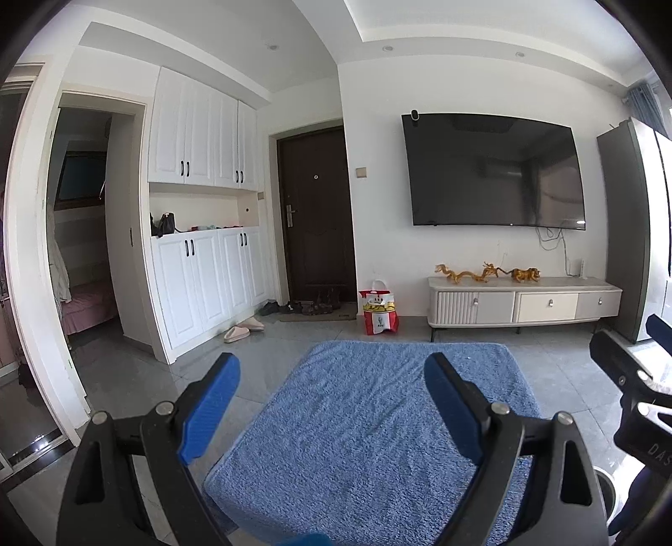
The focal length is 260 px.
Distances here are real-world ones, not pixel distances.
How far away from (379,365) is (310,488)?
389mm

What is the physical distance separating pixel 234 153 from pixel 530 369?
9.665 feet

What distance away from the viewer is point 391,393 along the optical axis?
0.514m

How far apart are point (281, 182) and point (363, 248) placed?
140.0cm

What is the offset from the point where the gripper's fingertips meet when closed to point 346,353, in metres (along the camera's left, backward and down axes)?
(-0.039, -0.587, 0.164)

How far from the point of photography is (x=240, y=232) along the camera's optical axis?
237.1cm

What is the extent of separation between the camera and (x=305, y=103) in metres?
2.205

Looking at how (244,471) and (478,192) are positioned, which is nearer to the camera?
(244,471)

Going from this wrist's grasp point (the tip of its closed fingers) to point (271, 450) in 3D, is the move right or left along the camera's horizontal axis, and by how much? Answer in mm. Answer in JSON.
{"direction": "left", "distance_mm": 107}

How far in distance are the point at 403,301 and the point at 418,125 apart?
1370mm

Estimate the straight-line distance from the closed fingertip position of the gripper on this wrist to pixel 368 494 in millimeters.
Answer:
304

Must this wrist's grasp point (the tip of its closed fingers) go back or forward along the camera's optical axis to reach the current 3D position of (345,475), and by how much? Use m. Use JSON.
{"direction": "forward", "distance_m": 0.182}

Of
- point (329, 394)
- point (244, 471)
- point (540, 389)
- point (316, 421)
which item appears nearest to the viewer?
point (244, 471)

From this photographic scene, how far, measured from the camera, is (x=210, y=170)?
6.203ft

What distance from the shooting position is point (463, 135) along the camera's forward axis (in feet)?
4.864

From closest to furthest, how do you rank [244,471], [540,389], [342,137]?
[244,471] < [540,389] < [342,137]

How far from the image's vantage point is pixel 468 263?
5.656 feet

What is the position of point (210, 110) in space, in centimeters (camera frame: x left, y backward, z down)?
(110.7, -174.9, -155.9)

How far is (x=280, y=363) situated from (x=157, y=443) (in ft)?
5.415

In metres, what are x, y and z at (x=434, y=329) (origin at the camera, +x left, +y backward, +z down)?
(-0.715, -1.702, 0.330)

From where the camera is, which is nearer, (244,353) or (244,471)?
(244,471)

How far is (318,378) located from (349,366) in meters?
0.087

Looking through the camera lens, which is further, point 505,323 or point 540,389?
point 505,323

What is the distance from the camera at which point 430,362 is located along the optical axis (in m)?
0.104

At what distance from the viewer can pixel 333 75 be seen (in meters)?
1.995

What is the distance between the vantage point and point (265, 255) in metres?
2.747

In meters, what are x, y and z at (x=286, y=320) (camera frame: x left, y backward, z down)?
(0.437, -2.379, 0.348)
